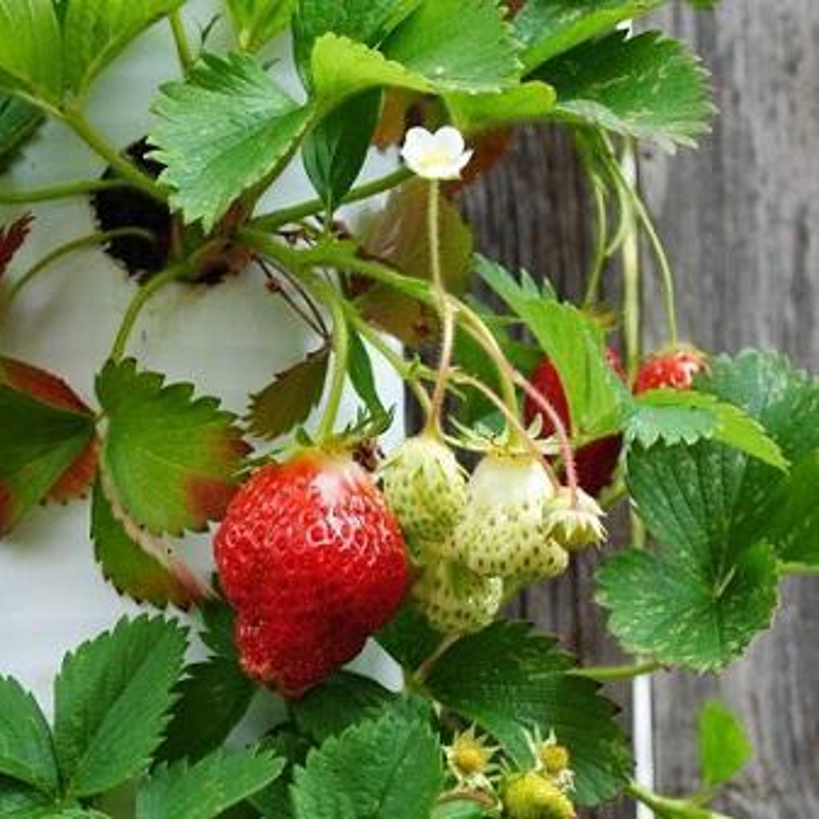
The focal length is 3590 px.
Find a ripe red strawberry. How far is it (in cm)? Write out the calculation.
Pixel: (309, 567)
Edges: (290, 696), (324, 453)
Apparent span = √((324 - 290)² + (696 - 453)²) = 245 px
True span ≈ 4.6 cm
Distance from the camera = focal length × true span / apparent span = 3590 × 4.6 / 245 = 67.4 cm
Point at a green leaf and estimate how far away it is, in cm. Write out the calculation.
Pixel: (533, 701)
Edges: (453, 645), (628, 771)
Apparent span = √((628 - 453)² + (771 - 645)²) = 216 px
True span ≈ 4.3 cm
Distance from the camera = focal length × true span / apparent span = 3590 × 4.3 / 216 = 71.5 cm
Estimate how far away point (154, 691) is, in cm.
68.5
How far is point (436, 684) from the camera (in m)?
0.72
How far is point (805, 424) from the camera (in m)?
0.74
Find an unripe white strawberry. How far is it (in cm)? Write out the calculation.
Pixel: (509, 521)
Edges: (504, 450), (514, 579)
Apparent span = √((514 - 504)² + (579 - 450)²) = 129 px
True span ≈ 2.4 cm
Distance from the camera = focal length × true span / apparent span = 3590 × 2.4 / 129 = 66.8 cm
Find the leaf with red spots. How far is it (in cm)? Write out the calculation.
Pixel: (166, 450)
Edges: (115, 363), (207, 523)
Apparent span = √((207 - 115)² + (523 - 363)²) = 185 px
True span ≈ 3.6 cm
Distance from the camera = focal length × true span / apparent span = 3590 × 3.6 / 185 = 69.9 cm
